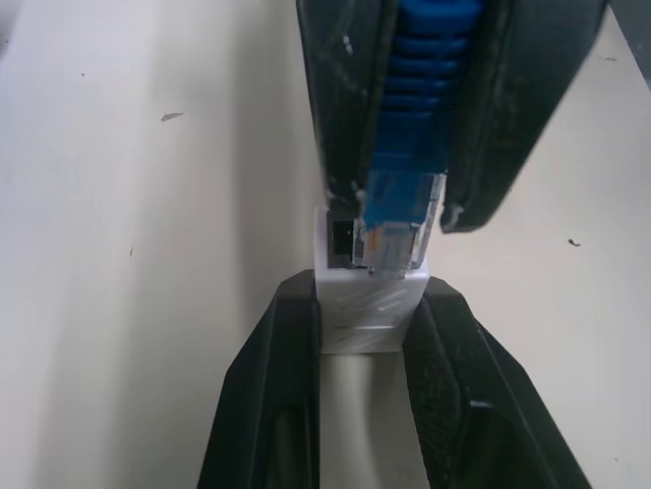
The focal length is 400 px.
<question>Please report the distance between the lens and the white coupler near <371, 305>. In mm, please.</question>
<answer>The white coupler near <371, 305> sits about 78 mm away.</answer>
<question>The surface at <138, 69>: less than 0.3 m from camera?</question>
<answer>Yep.</answer>
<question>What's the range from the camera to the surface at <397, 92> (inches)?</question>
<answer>The surface at <397, 92> sits about 2.0 in away.</answer>
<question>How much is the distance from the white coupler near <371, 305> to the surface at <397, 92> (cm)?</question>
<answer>The distance is about 4.1 cm.</answer>
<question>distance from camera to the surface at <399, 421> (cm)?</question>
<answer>8.5 cm or so.</answer>
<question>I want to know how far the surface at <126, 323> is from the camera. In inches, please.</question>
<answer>About 3.8 in from the camera.</answer>
